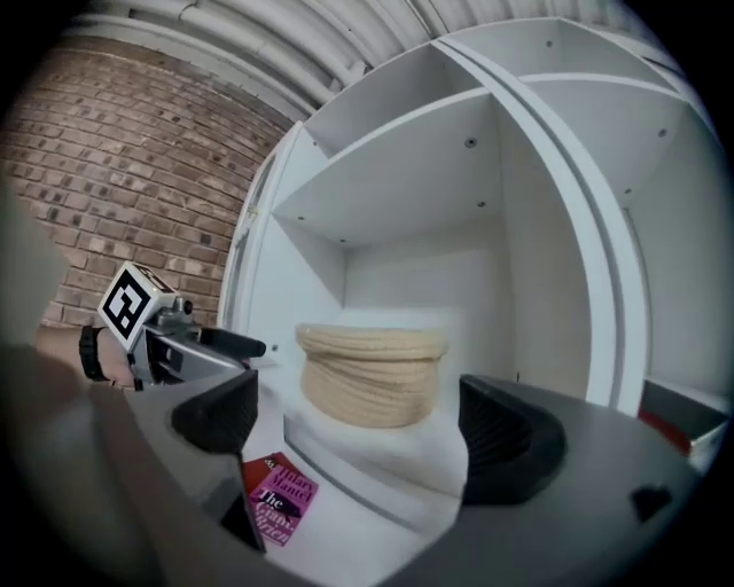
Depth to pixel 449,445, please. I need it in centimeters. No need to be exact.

Maybe 13 cm.

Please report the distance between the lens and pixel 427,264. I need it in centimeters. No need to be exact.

It's about 35 cm away.

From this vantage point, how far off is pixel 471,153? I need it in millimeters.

156 mm or so.

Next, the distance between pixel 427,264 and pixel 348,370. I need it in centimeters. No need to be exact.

Looks like 28 cm.

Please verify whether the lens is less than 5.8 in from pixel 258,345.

No

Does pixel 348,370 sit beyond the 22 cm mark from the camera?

No

